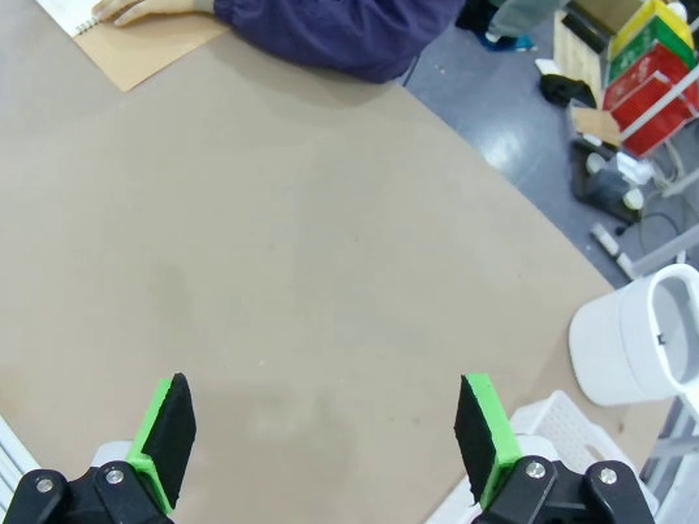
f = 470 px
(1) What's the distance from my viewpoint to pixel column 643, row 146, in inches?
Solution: 71.7 inches
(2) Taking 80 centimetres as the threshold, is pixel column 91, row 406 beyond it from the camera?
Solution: No
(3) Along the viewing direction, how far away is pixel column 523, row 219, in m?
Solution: 0.552 metres
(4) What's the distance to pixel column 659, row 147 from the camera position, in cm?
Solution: 200.9 centimetres
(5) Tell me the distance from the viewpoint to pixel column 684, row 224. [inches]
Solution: 75.0 inches
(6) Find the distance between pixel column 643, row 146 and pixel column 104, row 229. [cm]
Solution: 216.8 centimetres
